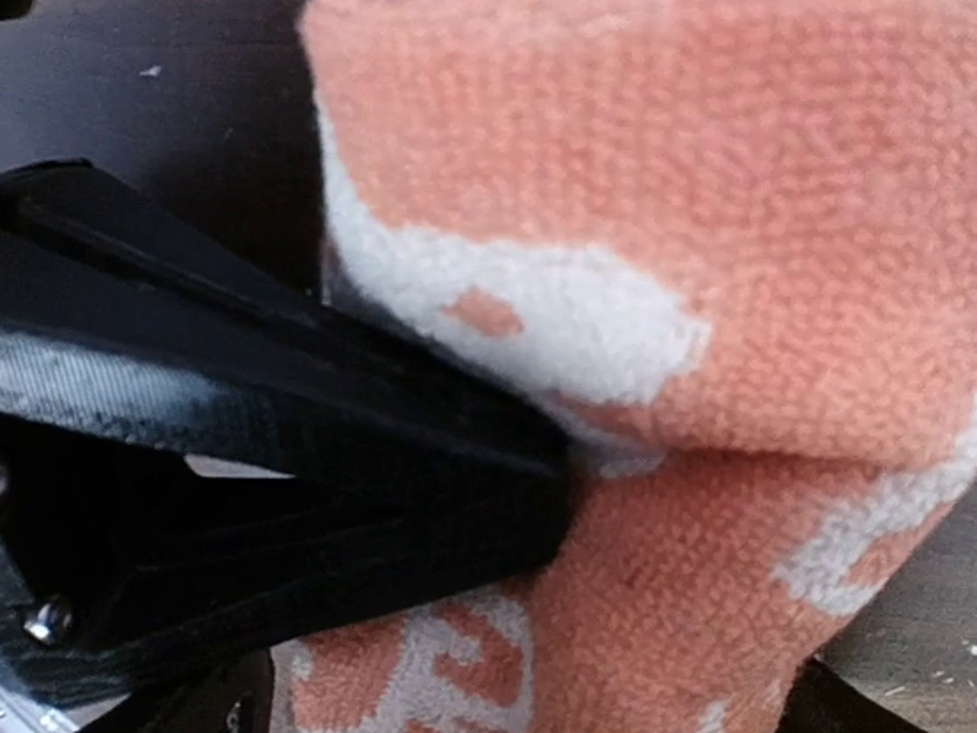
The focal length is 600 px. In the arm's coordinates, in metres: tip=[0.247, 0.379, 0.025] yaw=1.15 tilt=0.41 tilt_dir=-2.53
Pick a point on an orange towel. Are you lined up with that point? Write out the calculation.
Orange towel: pixel (695, 189)
Spot straight below the gripper: (513, 604)
Offset right in the image ≈ 0.028 m
Offset up in the image ≈ 0.074 m
Image right, in the arm's axes = (cos(yaw), sin(yaw)) = (cos(1.15), sin(1.15)) = (0.408, 0.913)
Image up, in the arm's axes = (-sin(yaw), cos(yaw)) = (-0.913, 0.408)
Move = offset right × image right + offset up × image up = 0.028 × (0.408, 0.913) + 0.074 × (-0.913, 0.408) = (-0.056, 0.056) m
Goal = tip + move = (0.247, 0.379) + (-0.056, 0.056) = (0.191, 0.435) m
Distance to move = √((-0.056)² + 0.056²) = 0.079 m
Lined up (within 0.02 m)? 0.079 ≥ 0.02, so no
